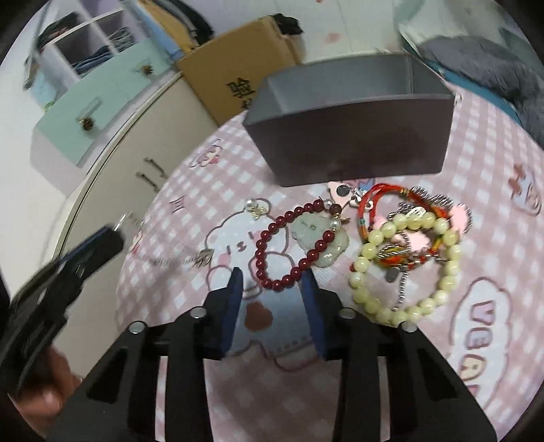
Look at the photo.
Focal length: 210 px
Is the camera closer to pixel <199, 337> than to pixel <326, 295>? Answer yes or no. Answer: Yes.
Is the camera closer to pixel <123, 164> than to pixel <259, 389>? Answer yes or no. Answer: No.
Is the camera closer to pixel <180, 208> than to pixel <327, 234>? Answer yes or no. Answer: No.
distance from camera to pixel <294, 145>? Answer: 13.5 cm.
Based on this photo, what's the distance between pixel <327, 234> and pixel <326, 295>? Answer: 5.1 cm.
